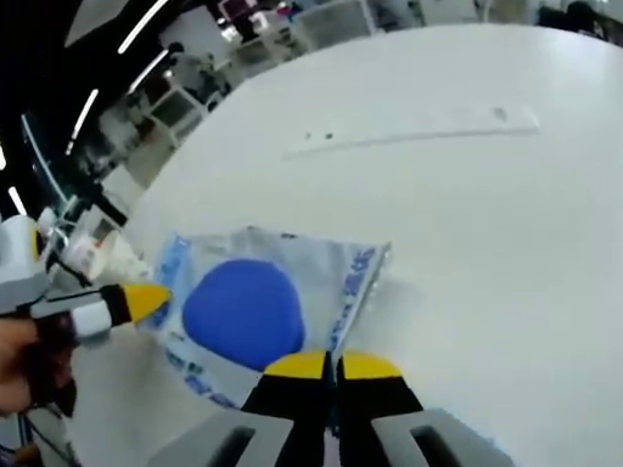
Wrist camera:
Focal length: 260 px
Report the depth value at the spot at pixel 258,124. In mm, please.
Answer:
Approximately 430 mm.
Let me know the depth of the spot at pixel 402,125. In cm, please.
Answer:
Its depth is about 24.9 cm.
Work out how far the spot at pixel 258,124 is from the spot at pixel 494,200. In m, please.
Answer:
Somewhere around 0.399 m.
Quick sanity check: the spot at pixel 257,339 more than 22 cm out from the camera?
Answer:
no
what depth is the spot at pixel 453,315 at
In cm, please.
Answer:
About 12.5 cm from the camera.
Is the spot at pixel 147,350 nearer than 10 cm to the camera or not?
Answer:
no
